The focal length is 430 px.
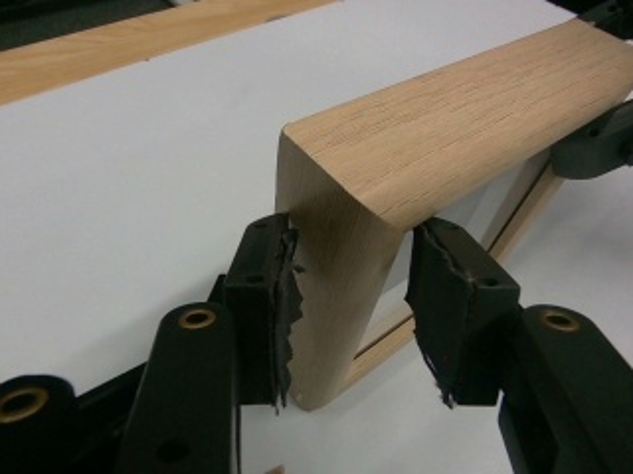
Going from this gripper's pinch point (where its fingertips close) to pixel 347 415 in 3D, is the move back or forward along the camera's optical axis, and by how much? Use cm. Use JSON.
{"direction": "forward", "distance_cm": 5.9}

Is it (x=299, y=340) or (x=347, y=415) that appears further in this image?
(x=347, y=415)

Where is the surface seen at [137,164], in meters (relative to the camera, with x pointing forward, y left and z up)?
(0.243, 0.102, 0.041)

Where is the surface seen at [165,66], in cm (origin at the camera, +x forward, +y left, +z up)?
(30.5, 10.8, 12.3)

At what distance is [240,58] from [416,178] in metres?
0.281

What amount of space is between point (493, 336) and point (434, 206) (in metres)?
0.028

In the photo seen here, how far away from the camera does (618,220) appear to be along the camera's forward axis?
0.867 ft

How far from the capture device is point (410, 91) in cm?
9.9

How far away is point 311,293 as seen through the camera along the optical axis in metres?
0.103

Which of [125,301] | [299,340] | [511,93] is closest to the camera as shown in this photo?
[511,93]

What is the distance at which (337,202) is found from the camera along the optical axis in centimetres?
8.2

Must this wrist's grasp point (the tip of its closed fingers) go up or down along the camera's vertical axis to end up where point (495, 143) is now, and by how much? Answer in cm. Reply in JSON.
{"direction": "up", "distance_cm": 2.8}

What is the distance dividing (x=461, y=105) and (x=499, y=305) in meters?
0.050

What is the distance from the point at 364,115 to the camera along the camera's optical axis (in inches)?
3.62

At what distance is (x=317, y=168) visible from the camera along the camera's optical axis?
3.24 inches

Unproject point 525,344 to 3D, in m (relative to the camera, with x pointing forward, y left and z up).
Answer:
(0.064, -0.031, -0.016)

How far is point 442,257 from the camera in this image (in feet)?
0.259

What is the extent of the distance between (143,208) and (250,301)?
0.572ft

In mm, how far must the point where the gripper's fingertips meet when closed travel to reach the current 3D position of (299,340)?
31

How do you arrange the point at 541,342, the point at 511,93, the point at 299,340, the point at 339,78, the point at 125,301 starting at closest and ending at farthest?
1. the point at 541,342
2. the point at 511,93
3. the point at 299,340
4. the point at 125,301
5. the point at 339,78

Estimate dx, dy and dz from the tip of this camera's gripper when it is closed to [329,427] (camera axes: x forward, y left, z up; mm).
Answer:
(55, 4, -68)

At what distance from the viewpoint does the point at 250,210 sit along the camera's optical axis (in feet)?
0.764

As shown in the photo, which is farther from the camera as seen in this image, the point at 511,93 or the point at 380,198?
the point at 511,93

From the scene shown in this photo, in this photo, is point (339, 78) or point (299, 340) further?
point (339, 78)

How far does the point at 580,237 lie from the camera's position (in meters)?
0.251

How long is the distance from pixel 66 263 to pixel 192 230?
60mm

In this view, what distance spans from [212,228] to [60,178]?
89 mm
